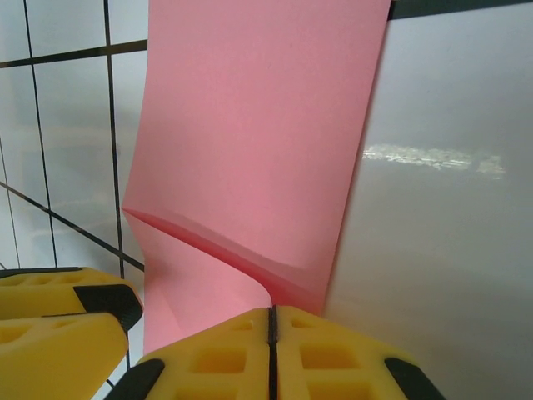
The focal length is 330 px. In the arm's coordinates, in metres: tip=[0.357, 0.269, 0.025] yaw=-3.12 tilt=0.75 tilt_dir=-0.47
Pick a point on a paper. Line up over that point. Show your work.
Paper: at (258, 89)
Spot straight below the gripper: (299, 308)
Gap right in the picture ≈ -0.012 m
Gap up in the picture ≈ 0.067 m
Picture right, in the arm's axes = (cos(yaw), sin(yaw)) = (cos(-3.12), sin(-3.12)) = (-1.000, -0.022)
Picture up, in the arm's axes = (-sin(yaw), cos(yaw)) = (0.022, -1.000)
Move = gap right × picture right + gap up × picture up = -0.012 × (-1.000, -0.022) + 0.067 × (0.022, -1.000) = (0.013, -0.067) m
New position = tip + move = (0.357, 0.269) + (0.013, -0.067) = (0.370, 0.202) m
Length of the move = √(0.013² + (-0.067)²) = 0.068 m
Already lined up (within 0.02 m)? 0.068 ≥ 0.02, so no
